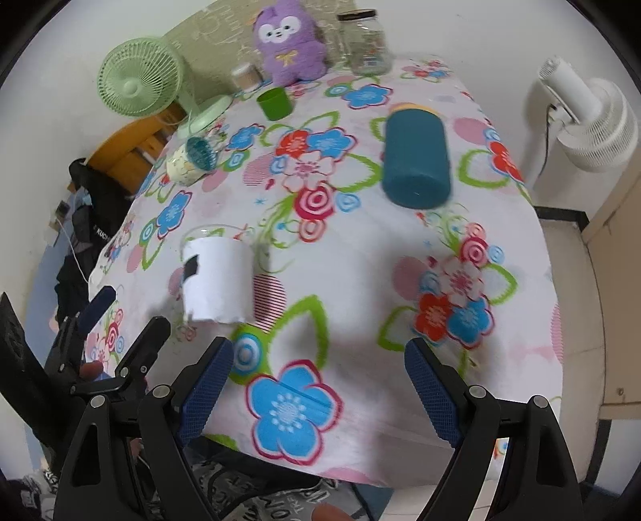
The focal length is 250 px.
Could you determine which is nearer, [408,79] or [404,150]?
[404,150]

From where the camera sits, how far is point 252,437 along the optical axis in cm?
17.8

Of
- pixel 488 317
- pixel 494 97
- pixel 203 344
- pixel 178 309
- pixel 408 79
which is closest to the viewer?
pixel 488 317

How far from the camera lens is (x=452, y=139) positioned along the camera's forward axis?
9.27 inches

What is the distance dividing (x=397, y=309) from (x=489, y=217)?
128 mm

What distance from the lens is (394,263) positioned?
20.2 cm

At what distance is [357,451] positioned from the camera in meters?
0.151

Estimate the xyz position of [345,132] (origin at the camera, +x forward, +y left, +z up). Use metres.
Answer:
(0.291, -0.036, 0.191)

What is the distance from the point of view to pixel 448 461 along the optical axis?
0.411ft

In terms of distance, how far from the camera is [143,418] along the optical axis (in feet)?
0.171

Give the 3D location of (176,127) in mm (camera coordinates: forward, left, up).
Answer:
(569, 440, 456)

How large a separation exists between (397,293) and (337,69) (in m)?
0.503

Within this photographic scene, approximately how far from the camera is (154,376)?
23.6 centimetres

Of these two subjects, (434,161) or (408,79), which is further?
(408,79)

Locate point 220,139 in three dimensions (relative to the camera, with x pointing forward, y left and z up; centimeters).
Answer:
(39.6, 18.8, 25.9)

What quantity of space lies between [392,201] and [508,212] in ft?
0.398

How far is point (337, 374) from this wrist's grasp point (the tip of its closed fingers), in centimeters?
6.8

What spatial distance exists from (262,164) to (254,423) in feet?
1.024

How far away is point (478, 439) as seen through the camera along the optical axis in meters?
0.046

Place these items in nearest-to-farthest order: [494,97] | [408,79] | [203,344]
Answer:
[203,344] → [408,79] → [494,97]

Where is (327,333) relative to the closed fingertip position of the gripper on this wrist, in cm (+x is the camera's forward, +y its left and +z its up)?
(6.8, -0.7, -1.1)

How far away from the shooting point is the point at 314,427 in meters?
0.169

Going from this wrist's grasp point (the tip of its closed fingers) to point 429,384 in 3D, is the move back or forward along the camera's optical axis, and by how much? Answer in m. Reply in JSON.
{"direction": "back", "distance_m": 0.046}

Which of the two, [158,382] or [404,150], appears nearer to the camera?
[404,150]

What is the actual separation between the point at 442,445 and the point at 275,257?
225mm

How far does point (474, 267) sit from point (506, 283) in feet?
0.109

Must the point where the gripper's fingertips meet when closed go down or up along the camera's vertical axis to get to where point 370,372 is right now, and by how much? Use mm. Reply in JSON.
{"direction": "down", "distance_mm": 38}
